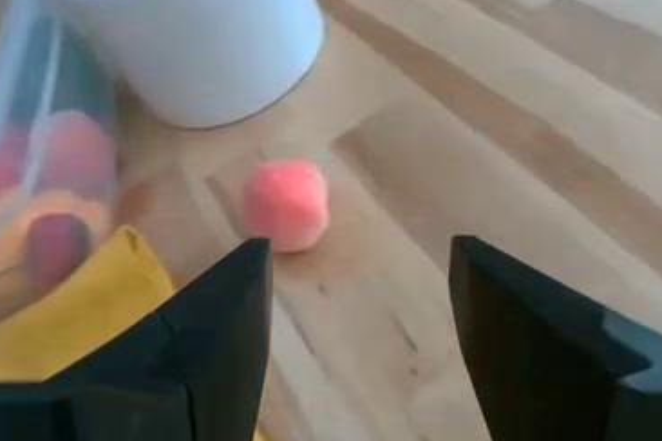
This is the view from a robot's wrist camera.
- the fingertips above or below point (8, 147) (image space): below
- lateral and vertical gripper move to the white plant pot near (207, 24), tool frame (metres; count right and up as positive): [-0.050, 0.027]
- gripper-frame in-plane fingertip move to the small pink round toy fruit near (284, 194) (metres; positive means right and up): [-0.020, -0.021]
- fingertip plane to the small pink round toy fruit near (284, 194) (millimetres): 78
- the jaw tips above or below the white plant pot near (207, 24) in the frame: below
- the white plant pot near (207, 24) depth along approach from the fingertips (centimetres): 12.4
